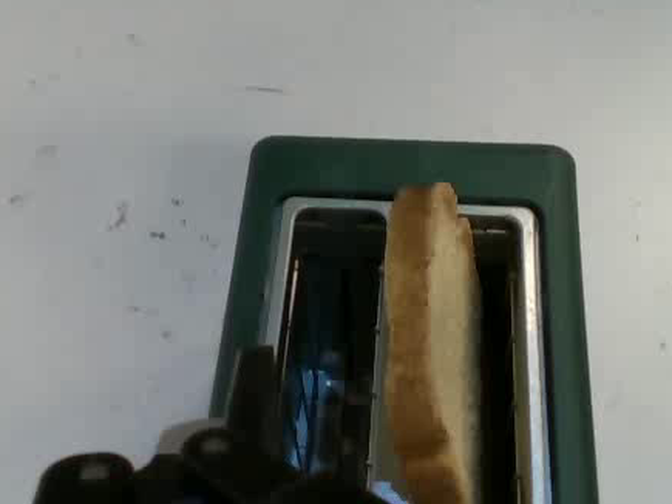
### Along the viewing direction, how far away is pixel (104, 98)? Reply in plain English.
Depth: 23.3 inches.

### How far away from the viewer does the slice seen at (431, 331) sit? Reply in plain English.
The depth is 10.4 inches.

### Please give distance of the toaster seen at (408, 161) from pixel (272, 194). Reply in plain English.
Somewhere around 2.1 inches.

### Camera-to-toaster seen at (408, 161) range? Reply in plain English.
It's roughly 14.1 inches from the lens.

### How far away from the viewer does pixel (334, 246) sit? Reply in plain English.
About 14.5 inches.

